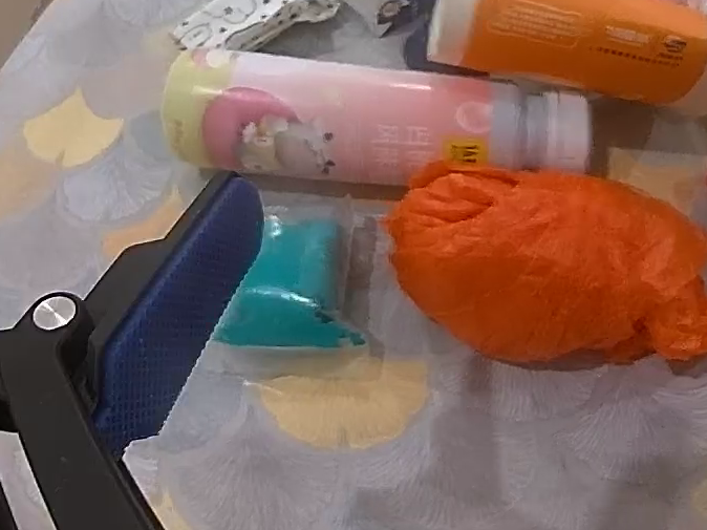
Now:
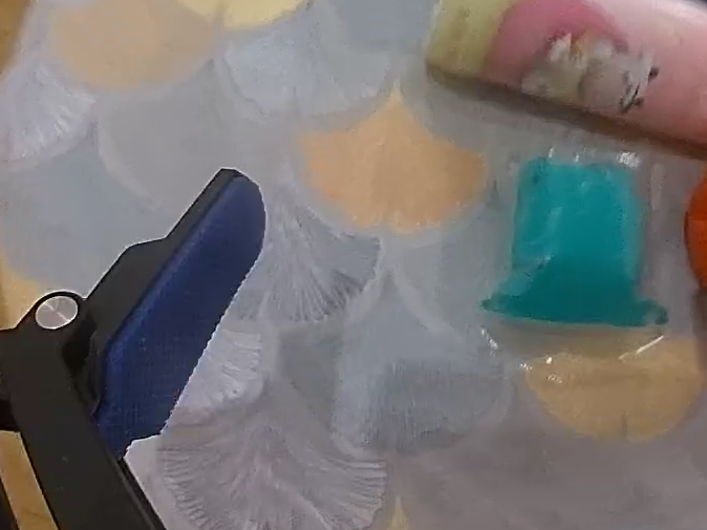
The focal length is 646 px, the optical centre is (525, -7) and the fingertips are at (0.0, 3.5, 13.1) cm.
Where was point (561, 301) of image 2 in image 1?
[265, 329]
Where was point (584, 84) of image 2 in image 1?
[281, 157]
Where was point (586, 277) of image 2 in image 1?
[277, 308]
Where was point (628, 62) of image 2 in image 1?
[304, 131]
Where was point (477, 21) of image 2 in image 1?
[188, 127]
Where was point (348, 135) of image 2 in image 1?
[137, 229]
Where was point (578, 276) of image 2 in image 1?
[269, 308]
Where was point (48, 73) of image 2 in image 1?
out of view
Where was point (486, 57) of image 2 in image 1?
[207, 152]
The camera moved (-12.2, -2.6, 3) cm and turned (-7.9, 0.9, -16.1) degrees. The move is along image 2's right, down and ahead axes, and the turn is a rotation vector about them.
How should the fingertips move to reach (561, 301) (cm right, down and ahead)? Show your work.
Same point in image 1: (265, 329)
Lens distortion: too large to triangulate
Depth by eye ≈ 15.8 cm
Right of the camera ≈ 1.0 cm
Down from the camera ≈ 8.2 cm
Offset = (right, down, depth) − fingertips = (1.0, 8.2, 15.8) − (0.0, 3.5, 13.1) = (1.0, 4.7, 2.7) cm
Between the fingers? no
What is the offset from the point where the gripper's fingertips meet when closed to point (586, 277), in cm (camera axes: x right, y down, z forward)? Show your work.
Same point in image 1: (277, 308)
Lens distortion: too large to triangulate
Depth by eye ≈ 15.7 cm
Right of the camera ≈ 1.6 cm
Down from the camera ≈ 7.4 cm
Offset = (right, down, depth) − fingertips = (1.6, 7.4, 15.7) − (0.0, 3.5, 13.1) = (1.6, 3.9, 2.6) cm
Between the fingers? no
